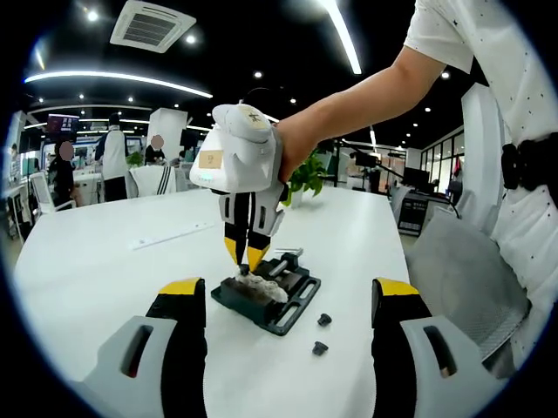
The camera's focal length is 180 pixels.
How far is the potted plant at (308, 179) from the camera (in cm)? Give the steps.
Physical span ≈ 26.6 cm
Edge pixels: (285, 204), (322, 165)
Span in pixels = √((322 − 285)² + (204 − 165)²) = 54 px
Depth = focal length × physical span ÷ span in pixels = 180 × 26.6 ÷ 54 = 88.7 cm
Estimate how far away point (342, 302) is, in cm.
27.3
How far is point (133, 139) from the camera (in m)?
4.25
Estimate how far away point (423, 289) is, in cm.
26.8
